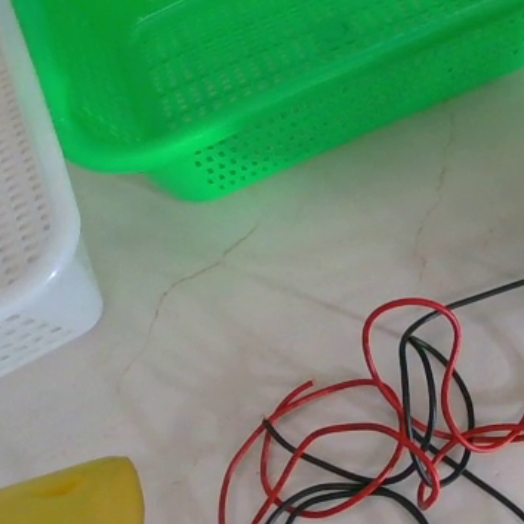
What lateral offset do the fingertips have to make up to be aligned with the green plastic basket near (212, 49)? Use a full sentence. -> The horizontal offset in the image from the tool tip to the green plastic basket is 0.098 m left.
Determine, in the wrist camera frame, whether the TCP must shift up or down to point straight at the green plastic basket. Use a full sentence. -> In image space, the end effector points at the green plastic basket after moving up.
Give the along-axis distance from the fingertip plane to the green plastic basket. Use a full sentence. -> The axial distance from the jaws to the green plastic basket is 0.397 m.
